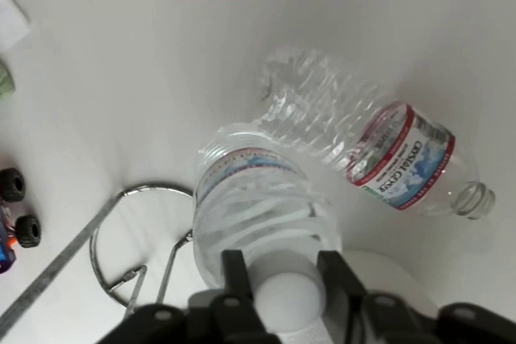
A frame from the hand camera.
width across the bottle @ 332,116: 6.8 centimeters
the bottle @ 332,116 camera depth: 33.9 centimeters
